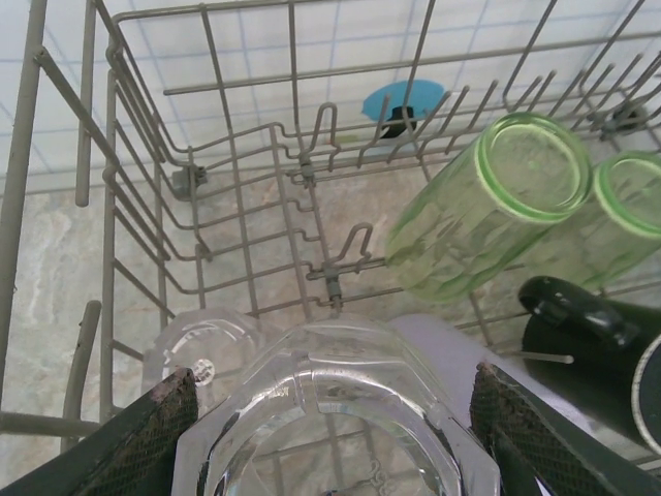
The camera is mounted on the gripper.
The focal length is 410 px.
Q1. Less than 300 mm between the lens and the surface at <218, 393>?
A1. Yes.

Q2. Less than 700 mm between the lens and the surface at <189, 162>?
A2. Yes.

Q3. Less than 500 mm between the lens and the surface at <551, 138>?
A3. Yes.

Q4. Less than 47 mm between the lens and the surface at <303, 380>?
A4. No.

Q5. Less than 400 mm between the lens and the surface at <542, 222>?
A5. Yes.

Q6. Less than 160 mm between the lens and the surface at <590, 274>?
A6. No.

